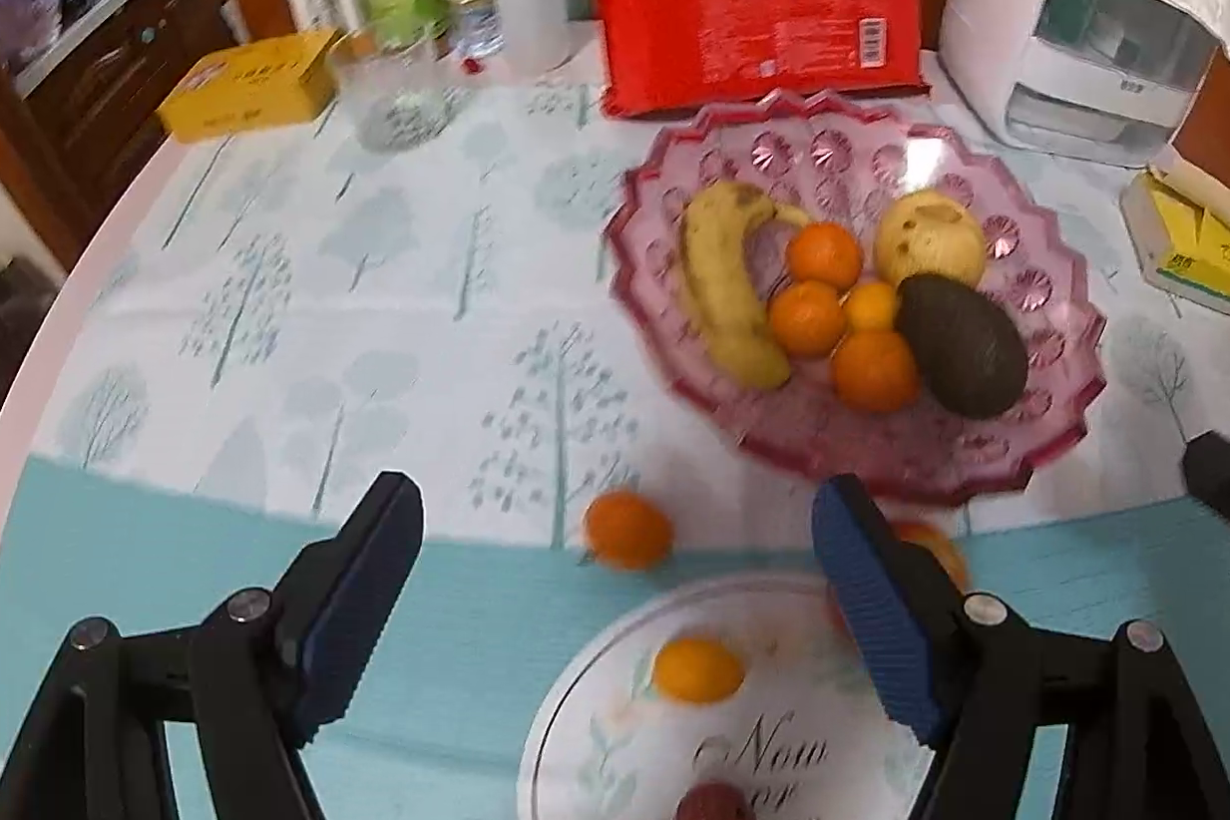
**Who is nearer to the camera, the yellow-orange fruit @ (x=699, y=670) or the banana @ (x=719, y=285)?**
It looks like the yellow-orange fruit is nearer.

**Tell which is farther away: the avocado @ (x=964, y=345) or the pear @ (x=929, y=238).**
Looks like the pear.

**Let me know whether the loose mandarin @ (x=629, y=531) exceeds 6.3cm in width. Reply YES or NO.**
NO.

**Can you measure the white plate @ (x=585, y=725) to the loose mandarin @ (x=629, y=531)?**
Best guess: 9.2cm.

